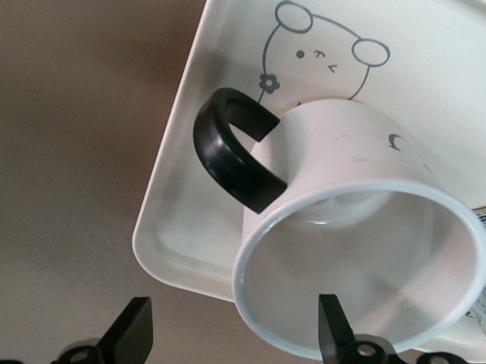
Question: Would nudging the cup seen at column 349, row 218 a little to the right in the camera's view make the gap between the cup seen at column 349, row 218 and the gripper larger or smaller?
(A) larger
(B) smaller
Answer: (A) larger

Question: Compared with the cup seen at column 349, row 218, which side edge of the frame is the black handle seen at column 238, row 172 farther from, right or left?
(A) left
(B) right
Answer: (B) right

